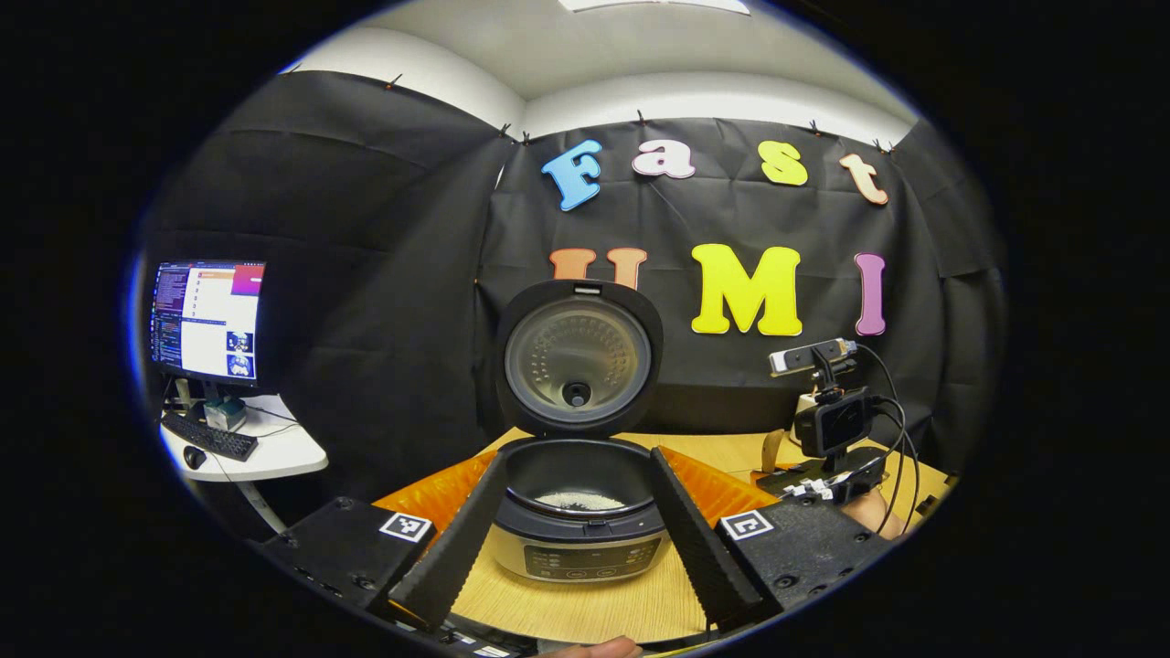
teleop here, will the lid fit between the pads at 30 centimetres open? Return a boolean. True
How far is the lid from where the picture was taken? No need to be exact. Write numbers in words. Forty-one centimetres.
